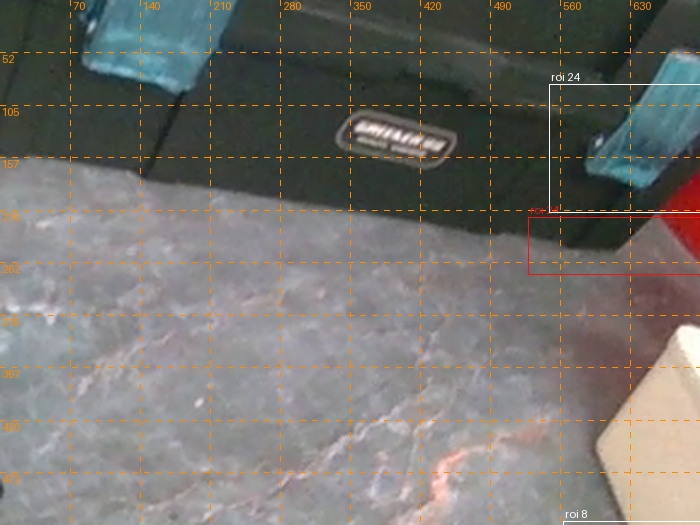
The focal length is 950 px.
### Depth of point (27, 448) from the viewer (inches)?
Around 12.4 in.

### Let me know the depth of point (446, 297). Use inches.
Depth: 18.9 in.

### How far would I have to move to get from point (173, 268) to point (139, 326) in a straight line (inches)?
Roughly 1.6 in in a straight line.

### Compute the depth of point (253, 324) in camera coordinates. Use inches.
Roughly 16.0 in.

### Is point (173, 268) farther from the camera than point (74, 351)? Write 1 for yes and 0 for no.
1

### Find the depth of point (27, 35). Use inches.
Point (27, 35) sits about 13.8 in away.

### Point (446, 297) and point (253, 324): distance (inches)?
Roughly 4.6 in in a straight line.

